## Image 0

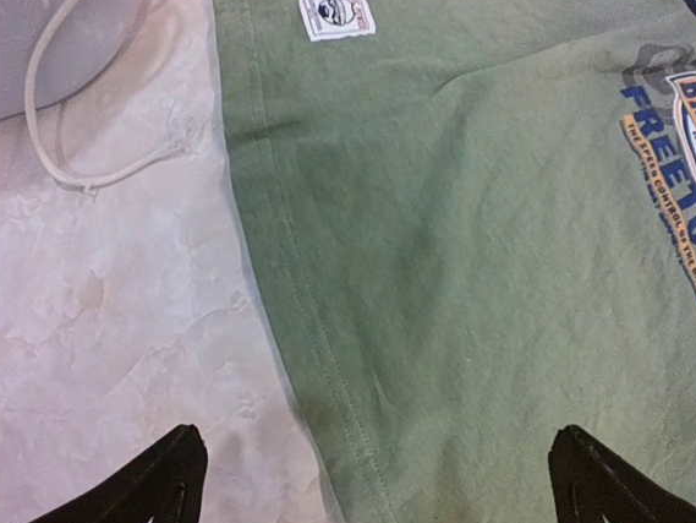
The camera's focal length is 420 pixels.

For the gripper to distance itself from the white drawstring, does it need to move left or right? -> Right
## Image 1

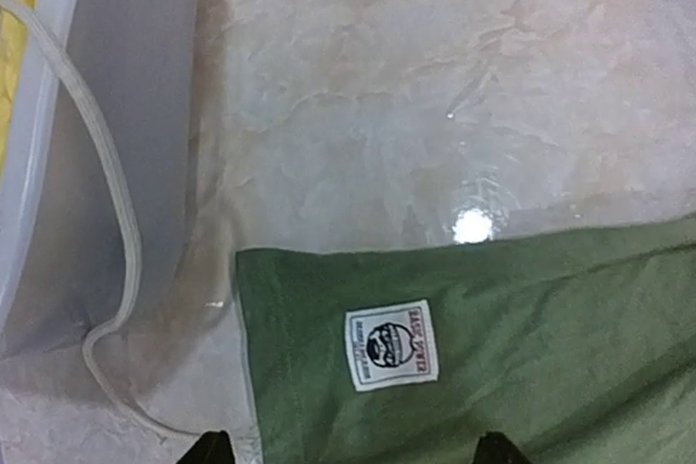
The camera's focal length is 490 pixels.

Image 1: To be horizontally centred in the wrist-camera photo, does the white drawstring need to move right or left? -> Right
